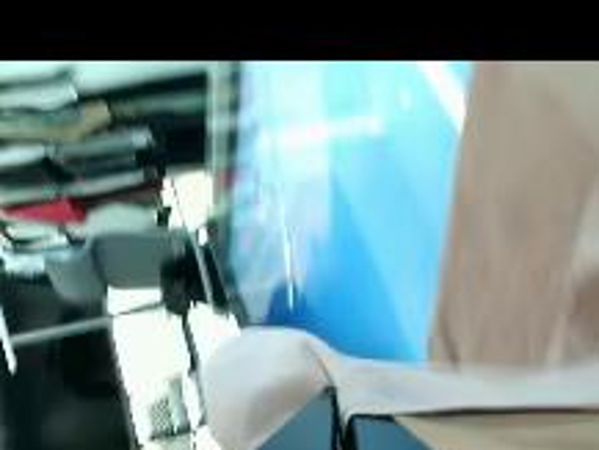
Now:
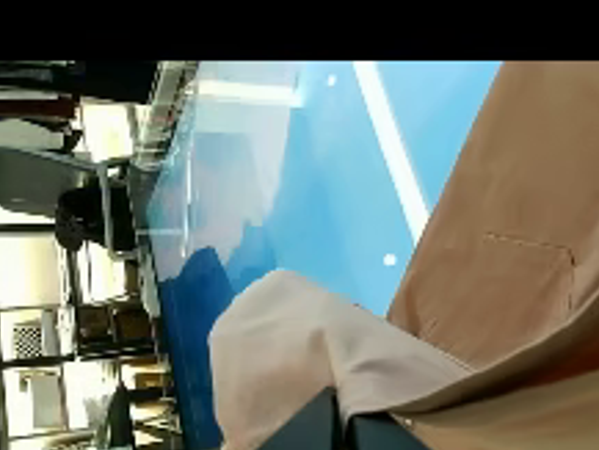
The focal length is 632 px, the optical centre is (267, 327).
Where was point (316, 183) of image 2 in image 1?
[361, 172]
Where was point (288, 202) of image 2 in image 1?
[340, 201]
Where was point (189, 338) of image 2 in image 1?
hidden
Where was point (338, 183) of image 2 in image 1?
[381, 164]
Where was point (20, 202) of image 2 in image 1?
[128, 283]
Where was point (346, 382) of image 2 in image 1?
moved
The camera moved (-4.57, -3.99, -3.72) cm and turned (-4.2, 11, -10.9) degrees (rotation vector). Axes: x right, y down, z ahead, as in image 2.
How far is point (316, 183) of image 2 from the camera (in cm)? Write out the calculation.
Same point in image 1: (361, 172)
Lens distortion: small
Without the rotation = (361, 172) rotated by (4.2, -11, 10.9) degrees = (272, 134)
Parallax in y = 134 − 183 = -49 px
Pixels from centre = 134 − 327 = -193 px
Depth = (focal length × move down − pixels from centre × move ahead) / parallax = (632 × (-3.99) − (-193) × (-3.72)) / (-49) = (-2521.68 − 717.96) / (-49) = -3239.64 / (-49) = 66.1 cm
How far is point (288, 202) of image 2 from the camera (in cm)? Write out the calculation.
Same point in image 1: (340, 201)
Lens distortion: small
Without the rotation = (340, 201) rotated by (4.2, -11, 10.9) degrees = (246, 158)
Parallax in y = 158 − 202 = -44 px
Pixels from centre = 158 − 327 = -169 px
Depth = (focal length × move down − pixels from centre × move ahead) / parallax = (632 × (-3.99) − (-169) × (-3.72)) / (-44) = (-2521.68 − 628.68) / (-44) = -3150.36 / (-44) = 71.6 cm
